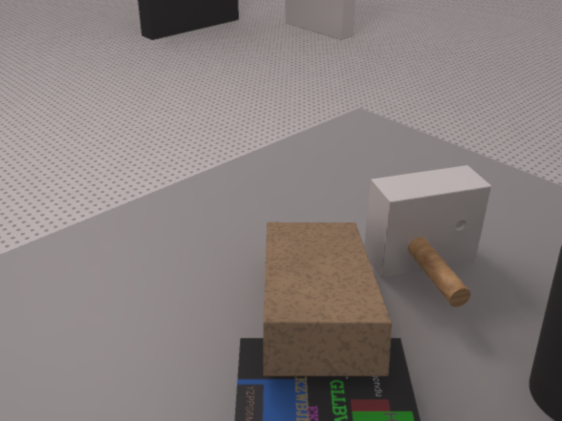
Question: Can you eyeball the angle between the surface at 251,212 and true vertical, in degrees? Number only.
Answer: 90

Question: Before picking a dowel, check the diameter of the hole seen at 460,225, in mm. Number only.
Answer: 9

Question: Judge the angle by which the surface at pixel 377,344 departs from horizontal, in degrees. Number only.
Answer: 76

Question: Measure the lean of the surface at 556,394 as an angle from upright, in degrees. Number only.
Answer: 3

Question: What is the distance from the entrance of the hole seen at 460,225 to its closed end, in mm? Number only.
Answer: 3

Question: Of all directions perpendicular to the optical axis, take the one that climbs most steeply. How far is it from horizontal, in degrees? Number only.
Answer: 57

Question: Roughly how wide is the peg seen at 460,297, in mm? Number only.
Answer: 16

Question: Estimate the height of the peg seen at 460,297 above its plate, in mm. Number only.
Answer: 61

